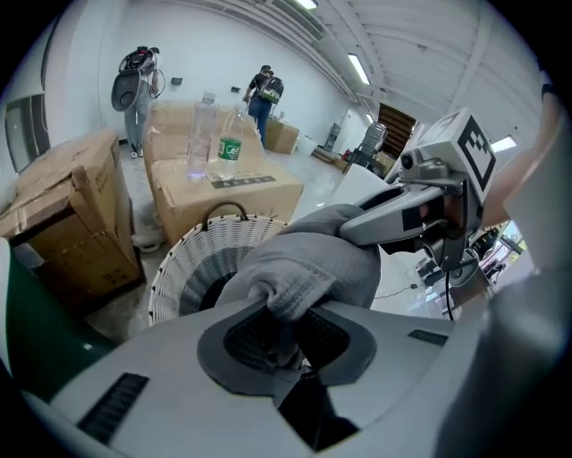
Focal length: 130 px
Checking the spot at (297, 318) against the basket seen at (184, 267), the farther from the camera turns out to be the basket seen at (184, 267).
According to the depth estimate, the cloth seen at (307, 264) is 0.098 m from the camera.
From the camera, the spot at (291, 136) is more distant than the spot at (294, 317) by 2.552 m.
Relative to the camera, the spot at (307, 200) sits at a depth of 1.497 m.
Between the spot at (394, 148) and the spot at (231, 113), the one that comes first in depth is the spot at (231, 113).
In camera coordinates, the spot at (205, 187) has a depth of 0.323 m.
